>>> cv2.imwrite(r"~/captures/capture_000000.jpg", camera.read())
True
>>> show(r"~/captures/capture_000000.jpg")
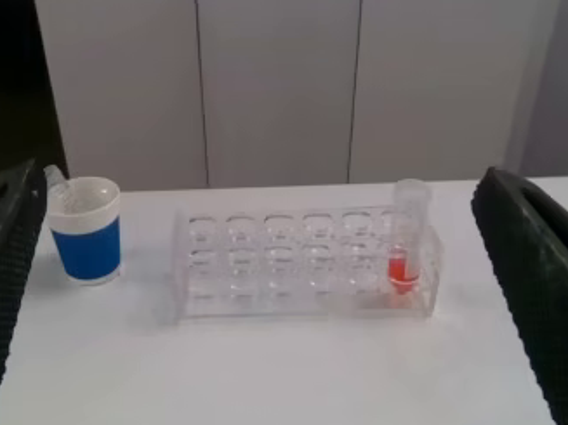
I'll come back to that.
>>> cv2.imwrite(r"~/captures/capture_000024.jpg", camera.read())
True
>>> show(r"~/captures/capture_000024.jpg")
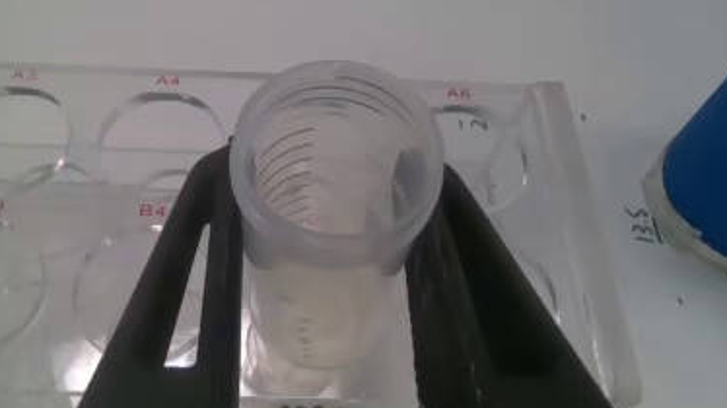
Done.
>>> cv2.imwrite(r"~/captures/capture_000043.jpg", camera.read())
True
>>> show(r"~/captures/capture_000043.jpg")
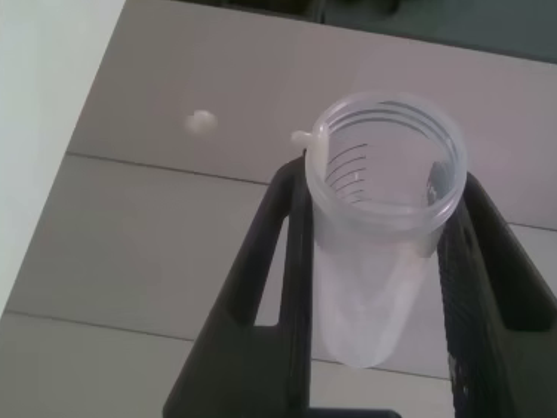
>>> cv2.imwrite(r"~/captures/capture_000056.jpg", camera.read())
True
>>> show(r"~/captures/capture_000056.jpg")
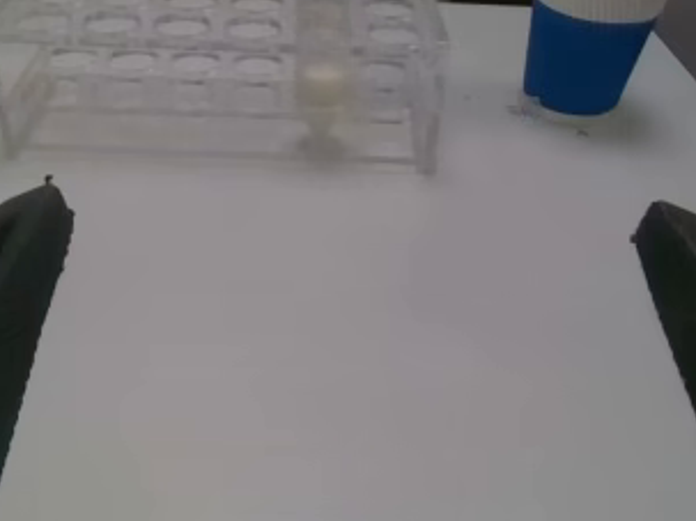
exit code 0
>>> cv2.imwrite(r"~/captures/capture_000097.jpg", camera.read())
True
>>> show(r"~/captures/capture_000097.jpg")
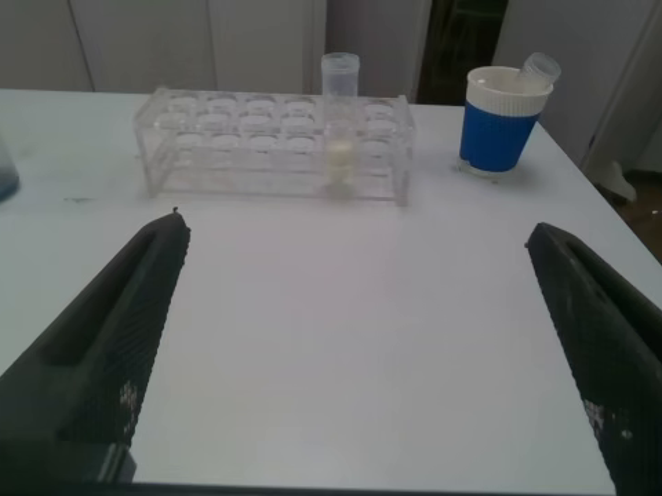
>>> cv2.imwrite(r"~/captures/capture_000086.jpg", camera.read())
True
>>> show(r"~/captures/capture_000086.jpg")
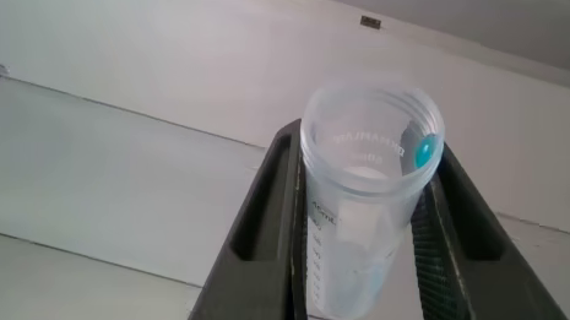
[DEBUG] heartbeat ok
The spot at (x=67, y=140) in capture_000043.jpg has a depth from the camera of 36.7cm.
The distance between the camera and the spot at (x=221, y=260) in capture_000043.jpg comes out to 114.5cm.
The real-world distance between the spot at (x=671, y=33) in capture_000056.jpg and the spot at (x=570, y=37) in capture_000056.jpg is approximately 132.6cm.
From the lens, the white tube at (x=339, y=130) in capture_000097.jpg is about 38.8cm away.
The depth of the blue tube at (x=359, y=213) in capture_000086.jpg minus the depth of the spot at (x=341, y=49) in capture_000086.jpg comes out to -76.8cm.
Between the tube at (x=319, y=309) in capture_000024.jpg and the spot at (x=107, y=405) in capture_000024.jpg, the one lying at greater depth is the tube at (x=319, y=309) in capture_000024.jpg.
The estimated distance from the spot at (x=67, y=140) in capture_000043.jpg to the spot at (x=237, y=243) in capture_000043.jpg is 80.6cm.
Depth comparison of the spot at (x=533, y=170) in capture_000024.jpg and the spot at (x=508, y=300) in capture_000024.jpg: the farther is the spot at (x=533, y=170) in capture_000024.jpg.
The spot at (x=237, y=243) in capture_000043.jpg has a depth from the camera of 115.9cm.
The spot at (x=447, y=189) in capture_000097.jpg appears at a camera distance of 44.2cm.
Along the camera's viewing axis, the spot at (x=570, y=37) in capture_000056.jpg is 43.0cm out.
